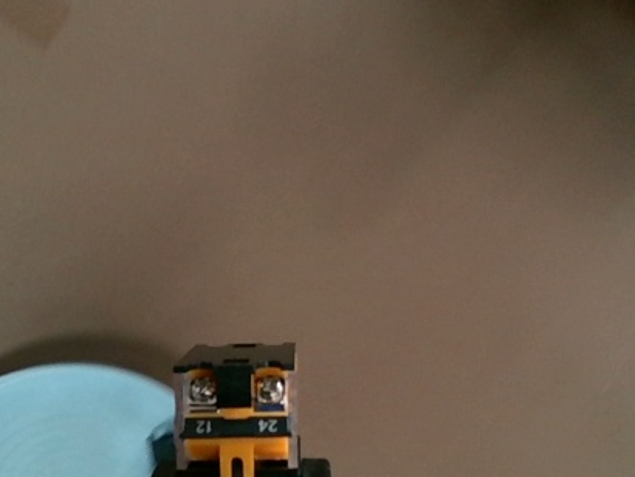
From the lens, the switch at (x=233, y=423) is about 5 in away.
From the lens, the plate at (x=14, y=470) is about 13 in away.
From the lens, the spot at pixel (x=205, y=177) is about 12 in away.
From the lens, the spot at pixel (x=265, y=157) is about 13 in away.
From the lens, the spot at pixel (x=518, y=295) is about 15 in away.
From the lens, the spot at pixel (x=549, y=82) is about 14 in away.
